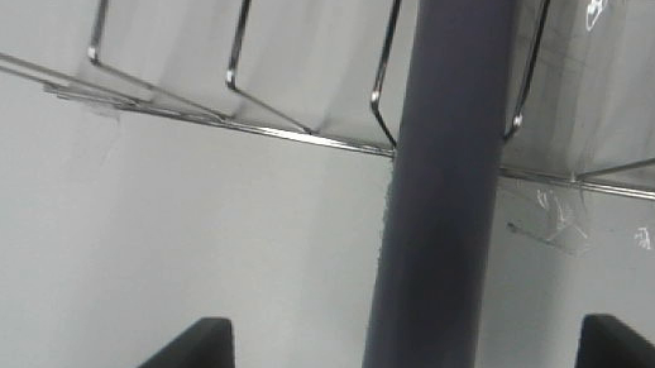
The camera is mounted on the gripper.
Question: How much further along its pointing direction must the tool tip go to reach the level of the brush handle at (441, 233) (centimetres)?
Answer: approx. 6.1 cm

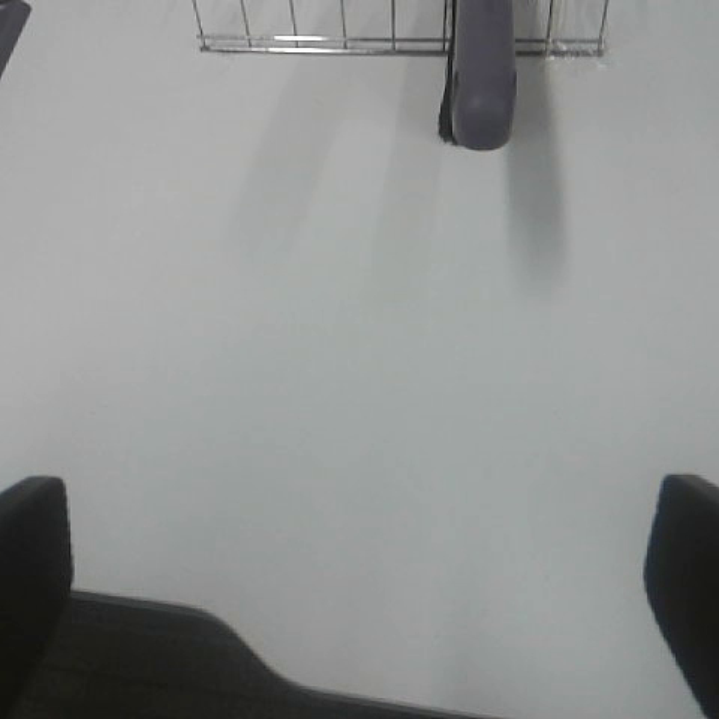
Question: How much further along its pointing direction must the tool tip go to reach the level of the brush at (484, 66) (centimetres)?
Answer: approx. 23.1 cm

